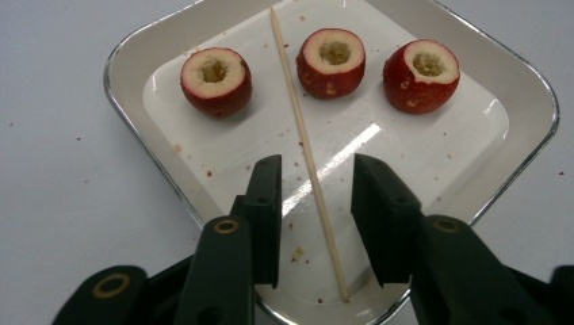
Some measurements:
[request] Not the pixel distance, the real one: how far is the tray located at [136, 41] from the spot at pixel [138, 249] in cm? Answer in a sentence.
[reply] My estimate is 9.0 centimeters.
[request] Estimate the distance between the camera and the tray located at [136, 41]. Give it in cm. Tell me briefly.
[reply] 13.0 centimeters or so.
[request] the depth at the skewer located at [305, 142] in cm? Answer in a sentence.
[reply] The depth is 12.7 centimeters.
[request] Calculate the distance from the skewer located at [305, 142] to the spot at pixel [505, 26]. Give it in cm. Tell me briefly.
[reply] Approximately 14.2 centimeters.
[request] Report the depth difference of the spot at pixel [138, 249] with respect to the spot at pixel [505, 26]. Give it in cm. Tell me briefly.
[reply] Looks like -5.8 centimeters.
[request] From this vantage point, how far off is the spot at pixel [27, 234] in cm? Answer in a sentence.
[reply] Its depth is about 11.1 centimeters.
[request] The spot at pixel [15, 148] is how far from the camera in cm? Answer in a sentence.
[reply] The camera is 12.6 centimeters from the spot at pixel [15, 148].
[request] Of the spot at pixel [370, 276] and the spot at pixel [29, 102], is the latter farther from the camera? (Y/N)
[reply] Y.
